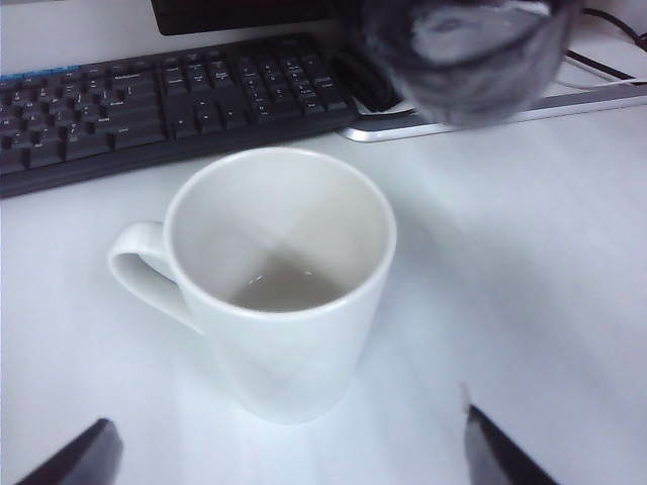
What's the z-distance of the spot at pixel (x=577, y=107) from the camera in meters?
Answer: Approximately 0.42m
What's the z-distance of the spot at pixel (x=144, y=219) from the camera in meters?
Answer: Approximately 0.33m
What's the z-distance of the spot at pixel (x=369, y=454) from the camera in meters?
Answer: Approximately 0.23m
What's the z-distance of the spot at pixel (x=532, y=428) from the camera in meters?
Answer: Approximately 0.25m
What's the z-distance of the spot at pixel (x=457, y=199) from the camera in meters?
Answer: Approximately 0.35m
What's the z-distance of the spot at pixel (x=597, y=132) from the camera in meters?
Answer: Approximately 0.41m
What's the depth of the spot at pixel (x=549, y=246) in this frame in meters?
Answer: Approximately 0.33m
